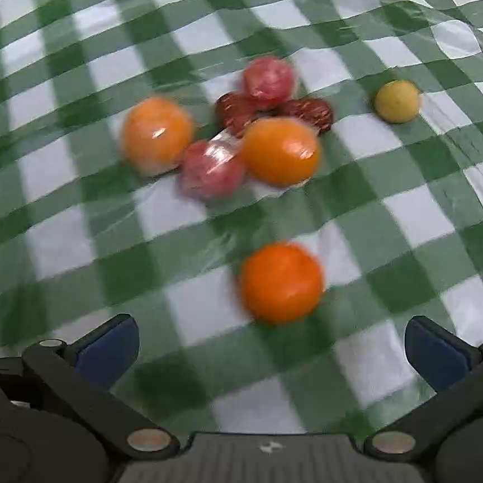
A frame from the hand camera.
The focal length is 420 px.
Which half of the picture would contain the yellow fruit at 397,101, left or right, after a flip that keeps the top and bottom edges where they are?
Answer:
left
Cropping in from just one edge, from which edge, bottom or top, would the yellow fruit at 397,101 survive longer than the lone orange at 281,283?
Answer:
bottom
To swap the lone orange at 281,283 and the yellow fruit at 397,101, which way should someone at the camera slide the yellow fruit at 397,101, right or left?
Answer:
left
